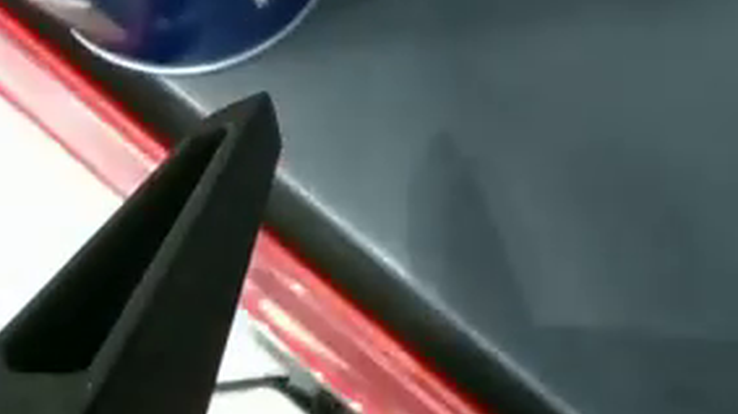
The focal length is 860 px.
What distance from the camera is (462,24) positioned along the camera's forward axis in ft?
0.594

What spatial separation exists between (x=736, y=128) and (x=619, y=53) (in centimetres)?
2.9

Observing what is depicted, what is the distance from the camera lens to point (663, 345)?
16.1cm

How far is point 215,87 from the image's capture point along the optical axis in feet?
0.645

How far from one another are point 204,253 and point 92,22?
0.271 feet

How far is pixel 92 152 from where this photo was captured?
0.202m

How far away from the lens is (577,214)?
6.65 inches

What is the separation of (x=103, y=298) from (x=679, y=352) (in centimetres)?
11.0

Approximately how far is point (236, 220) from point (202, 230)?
0.037ft

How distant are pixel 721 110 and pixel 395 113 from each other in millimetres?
68

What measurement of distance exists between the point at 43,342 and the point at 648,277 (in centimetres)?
11.3

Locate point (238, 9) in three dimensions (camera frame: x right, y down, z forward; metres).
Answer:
(-0.025, -0.040, 0.176)

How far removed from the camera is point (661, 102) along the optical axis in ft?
0.551

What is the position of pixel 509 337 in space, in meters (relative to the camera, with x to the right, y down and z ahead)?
(0.029, 0.026, 0.171)

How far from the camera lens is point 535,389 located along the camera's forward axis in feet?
0.557

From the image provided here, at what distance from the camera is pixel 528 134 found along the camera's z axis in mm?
174

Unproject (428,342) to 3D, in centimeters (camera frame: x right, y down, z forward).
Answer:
(1.3, 2.8, 17.7)

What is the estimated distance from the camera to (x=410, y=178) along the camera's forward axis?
17.9 cm
